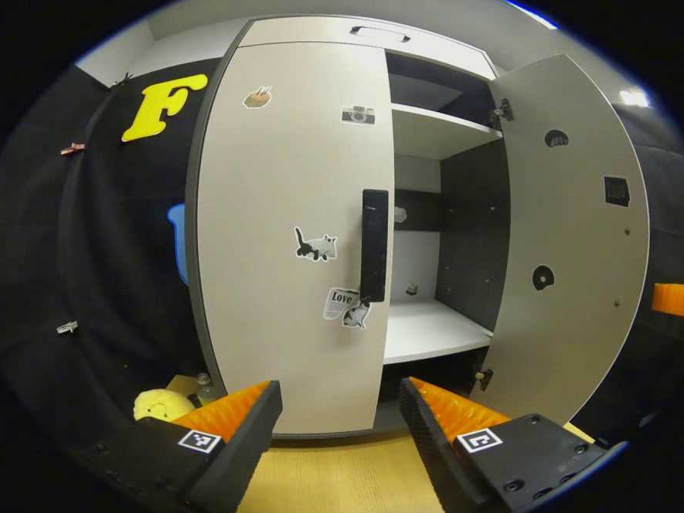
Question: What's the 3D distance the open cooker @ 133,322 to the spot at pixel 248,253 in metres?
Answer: No open cooker in view, so I can't say.

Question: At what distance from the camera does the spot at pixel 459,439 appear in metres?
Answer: Roughly 0.061 m from the viewpoint.

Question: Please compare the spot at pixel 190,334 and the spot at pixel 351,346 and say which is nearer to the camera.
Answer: The spot at pixel 351,346 is closer to the camera.

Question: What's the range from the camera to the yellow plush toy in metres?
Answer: Maybe 0.400 m.

